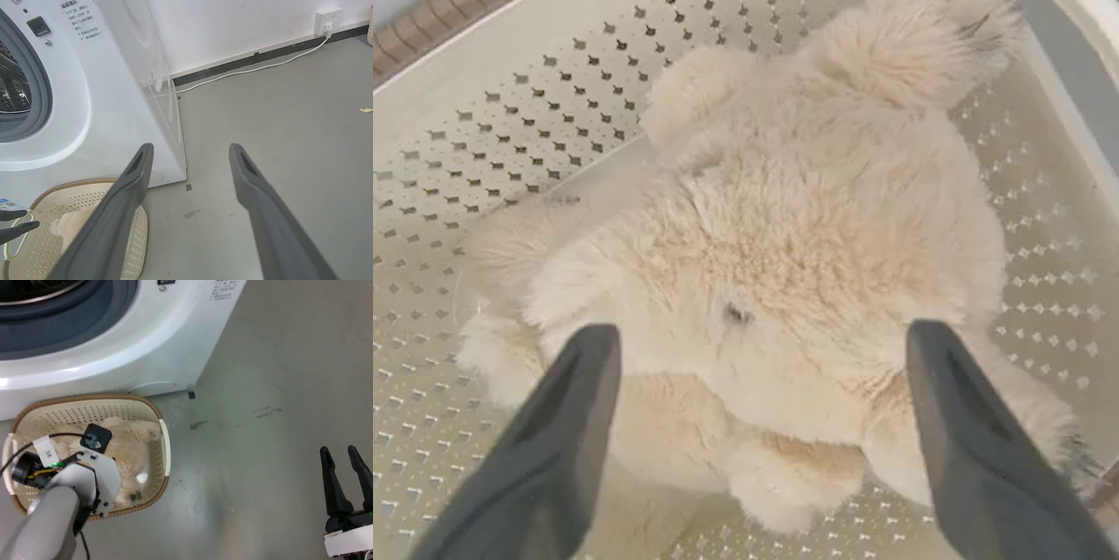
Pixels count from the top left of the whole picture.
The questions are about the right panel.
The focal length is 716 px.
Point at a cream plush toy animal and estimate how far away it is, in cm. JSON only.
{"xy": [811, 216], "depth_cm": 18.3}
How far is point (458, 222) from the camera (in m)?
0.326
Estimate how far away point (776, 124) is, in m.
0.199
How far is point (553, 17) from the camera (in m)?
0.242
